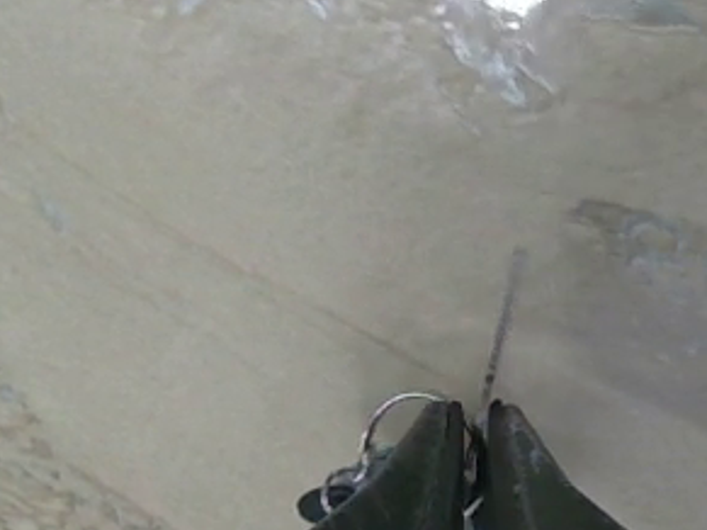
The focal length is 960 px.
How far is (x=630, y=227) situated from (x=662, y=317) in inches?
0.70

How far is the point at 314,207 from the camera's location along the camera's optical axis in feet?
0.543

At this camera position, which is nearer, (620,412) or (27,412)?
(620,412)

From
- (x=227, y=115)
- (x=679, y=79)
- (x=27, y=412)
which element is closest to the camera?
(x=679, y=79)

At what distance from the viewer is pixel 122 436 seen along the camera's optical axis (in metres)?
0.213

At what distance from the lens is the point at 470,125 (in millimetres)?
148

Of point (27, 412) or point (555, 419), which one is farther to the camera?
point (27, 412)

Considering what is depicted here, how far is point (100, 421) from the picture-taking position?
21.2 centimetres

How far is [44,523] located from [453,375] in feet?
0.392

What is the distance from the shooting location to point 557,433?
17.4cm

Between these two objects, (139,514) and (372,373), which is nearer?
(372,373)

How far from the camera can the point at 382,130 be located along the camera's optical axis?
154 millimetres

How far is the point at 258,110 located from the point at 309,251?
2.6 cm

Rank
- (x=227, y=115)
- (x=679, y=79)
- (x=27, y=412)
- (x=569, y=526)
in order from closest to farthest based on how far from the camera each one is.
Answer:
(x=569, y=526), (x=679, y=79), (x=227, y=115), (x=27, y=412)

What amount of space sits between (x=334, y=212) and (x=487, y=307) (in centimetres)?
3.1

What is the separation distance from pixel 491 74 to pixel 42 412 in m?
0.129

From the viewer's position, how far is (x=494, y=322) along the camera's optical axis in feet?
0.544

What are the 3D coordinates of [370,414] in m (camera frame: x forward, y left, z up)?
(0.187, -0.004, -0.029)

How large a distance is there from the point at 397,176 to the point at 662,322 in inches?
1.98

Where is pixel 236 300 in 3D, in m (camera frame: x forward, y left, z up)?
(0.182, 0.021, -0.007)

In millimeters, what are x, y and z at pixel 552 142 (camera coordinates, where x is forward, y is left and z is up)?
(145, -31, 19)

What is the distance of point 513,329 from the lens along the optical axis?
0.165 meters

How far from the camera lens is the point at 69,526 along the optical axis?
0.236 m
